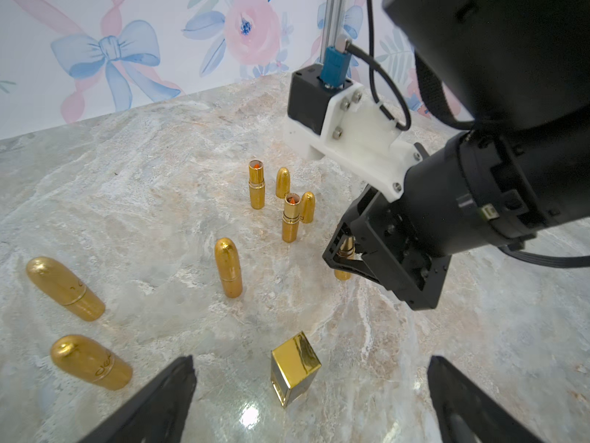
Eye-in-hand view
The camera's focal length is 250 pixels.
Which lies at the greater depth: the square gold case at [295, 368] or pixel [90, 178]?
A: pixel [90, 178]
B: the square gold case at [295, 368]
Answer: A
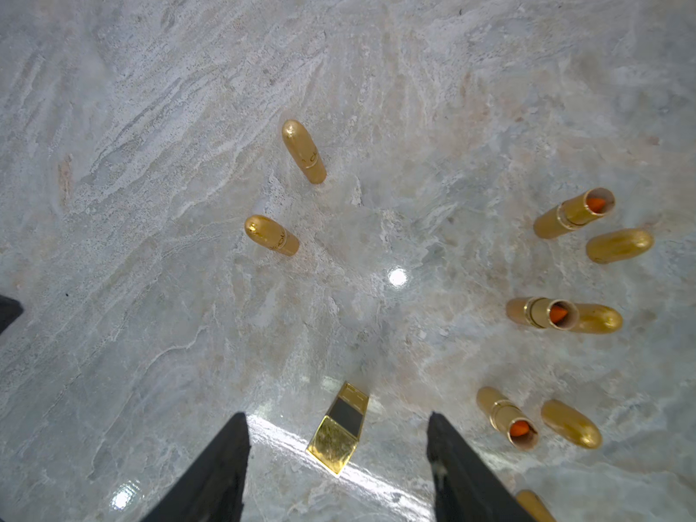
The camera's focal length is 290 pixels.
Which lies at the greater depth: pixel [420, 300] or the opened lipsticks at [573, 212]?
A: the opened lipsticks at [573, 212]
B: pixel [420, 300]
Answer: B
